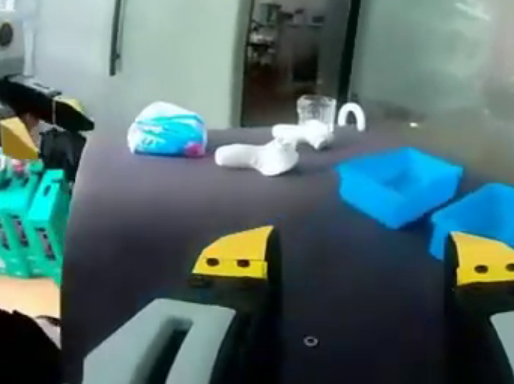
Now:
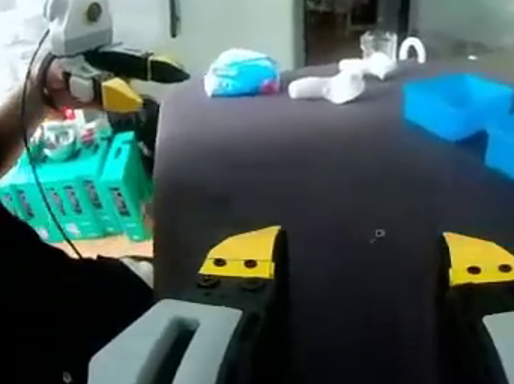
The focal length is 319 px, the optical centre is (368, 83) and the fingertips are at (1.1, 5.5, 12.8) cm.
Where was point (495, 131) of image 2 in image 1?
[441, 218]
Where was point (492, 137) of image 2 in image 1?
[438, 225]
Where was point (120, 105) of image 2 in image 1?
[17, 152]
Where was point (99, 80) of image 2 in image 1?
out of view
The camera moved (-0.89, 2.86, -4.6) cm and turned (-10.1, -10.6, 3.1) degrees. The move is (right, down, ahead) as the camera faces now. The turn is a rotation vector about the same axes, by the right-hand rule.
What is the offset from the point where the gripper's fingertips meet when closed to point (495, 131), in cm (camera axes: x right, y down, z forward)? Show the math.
Same point in image 1: (441, 218)
Lens distortion: too large to triangulate
Depth by eye ≈ 35.3 cm
Right of the camera ≈ 14.9 cm
Down from the camera ≈ 5.6 cm
From the fingertips = (right, down, depth) - fingertips = (14.9, 5.6, 35.3) - (1.1, 5.5, 12.8) = (13.8, 0.1, 22.5) cm
Between the fingers? no
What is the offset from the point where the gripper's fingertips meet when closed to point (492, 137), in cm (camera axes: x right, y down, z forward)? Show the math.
Same point in image 1: (438, 225)
Lens distortion: too large to triangulate
Depth by eye ≈ 35.6 cm
Right of the camera ≈ 14.7 cm
Down from the camera ≈ 6.4 cm
From the fingertips = (right, down, depth) - fingertips = (14.7, 6.4, 35.6) - (1.1, 5.5, 12.8) = (13.6, 0.9, 22.8) cm
Between the fingers? no
